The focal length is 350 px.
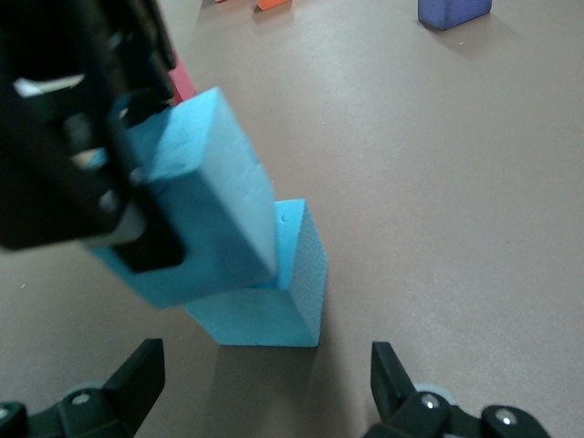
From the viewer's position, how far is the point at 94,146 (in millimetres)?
98

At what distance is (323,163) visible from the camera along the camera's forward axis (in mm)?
301

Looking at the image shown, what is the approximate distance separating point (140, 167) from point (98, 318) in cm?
19.1

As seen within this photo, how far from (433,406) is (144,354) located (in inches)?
4.01

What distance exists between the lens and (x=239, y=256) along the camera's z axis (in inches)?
5.28

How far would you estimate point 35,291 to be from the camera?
0.962 ft

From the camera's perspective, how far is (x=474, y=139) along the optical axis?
0.271 metres

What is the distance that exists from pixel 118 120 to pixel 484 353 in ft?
0.604

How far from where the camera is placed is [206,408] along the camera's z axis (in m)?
0.189

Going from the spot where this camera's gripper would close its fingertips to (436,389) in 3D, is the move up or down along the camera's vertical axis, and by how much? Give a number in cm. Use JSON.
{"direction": "down", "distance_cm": 1.9}

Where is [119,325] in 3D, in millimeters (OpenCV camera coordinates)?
(-122, 73, 244)

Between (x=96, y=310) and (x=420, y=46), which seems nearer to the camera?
(x=96, y=310)

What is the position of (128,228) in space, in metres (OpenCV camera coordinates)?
(-0.050, 0.002, 0.106)

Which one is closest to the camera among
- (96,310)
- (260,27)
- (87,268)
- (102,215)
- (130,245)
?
(102,215)

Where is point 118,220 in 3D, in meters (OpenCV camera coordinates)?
(-0.049, 0.000, 0.098)

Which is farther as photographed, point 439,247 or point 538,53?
point 538,53

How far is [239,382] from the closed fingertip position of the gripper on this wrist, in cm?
4.7

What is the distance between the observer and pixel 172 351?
0.219 m

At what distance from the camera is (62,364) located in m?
0.235

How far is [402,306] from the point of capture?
0.648ft

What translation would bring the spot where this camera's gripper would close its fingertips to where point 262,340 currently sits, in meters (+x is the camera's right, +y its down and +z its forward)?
(-0.007, 0.008, 0.034)

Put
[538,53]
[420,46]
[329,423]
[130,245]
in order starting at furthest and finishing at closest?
1. [420,46]
2. [538,53]
3. [329,423]
4. [130,245]

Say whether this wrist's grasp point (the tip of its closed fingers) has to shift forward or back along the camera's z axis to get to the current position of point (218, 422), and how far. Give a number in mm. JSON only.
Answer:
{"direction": "forward", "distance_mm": 19}

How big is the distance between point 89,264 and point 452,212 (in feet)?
0.945

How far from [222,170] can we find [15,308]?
27.4 cm

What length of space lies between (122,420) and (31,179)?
8.2 cm

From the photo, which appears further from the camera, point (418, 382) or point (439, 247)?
point (439, 247)
